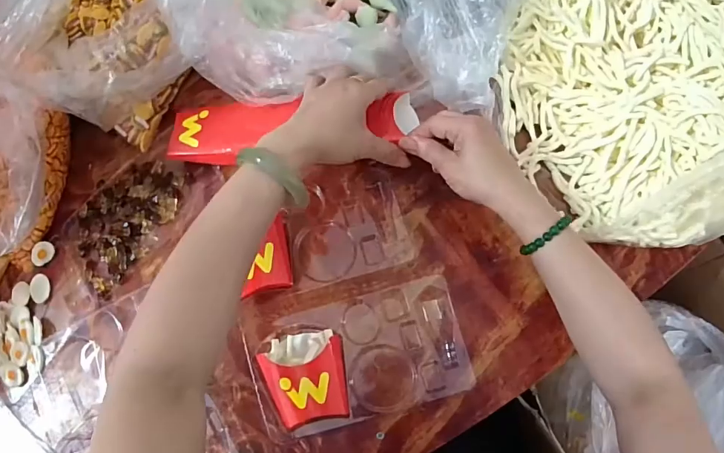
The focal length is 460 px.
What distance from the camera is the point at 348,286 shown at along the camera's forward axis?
1.421ft

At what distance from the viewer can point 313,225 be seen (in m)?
0.451

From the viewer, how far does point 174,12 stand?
1.238 feet

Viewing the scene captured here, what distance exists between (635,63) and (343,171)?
34.0cm

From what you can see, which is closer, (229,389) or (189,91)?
(229,389)

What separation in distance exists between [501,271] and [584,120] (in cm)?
19.9

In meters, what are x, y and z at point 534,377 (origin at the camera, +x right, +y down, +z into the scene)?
(0.168, 0.147, 0.405)

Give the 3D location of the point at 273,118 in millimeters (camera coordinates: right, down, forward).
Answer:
(-104, -125, 513)

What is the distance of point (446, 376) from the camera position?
403 mm

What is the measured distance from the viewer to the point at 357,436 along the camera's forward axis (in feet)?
1.295

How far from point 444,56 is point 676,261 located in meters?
0.347

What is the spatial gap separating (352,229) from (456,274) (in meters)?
0.111

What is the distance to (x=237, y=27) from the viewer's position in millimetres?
410

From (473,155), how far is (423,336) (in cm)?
17.1

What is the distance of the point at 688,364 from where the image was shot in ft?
2.221

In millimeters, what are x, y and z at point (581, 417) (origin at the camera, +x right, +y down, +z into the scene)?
(363, 315, 645)

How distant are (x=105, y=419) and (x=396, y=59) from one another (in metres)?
0.449

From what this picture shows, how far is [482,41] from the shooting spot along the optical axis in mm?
396

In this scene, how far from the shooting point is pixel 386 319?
1.354 ft
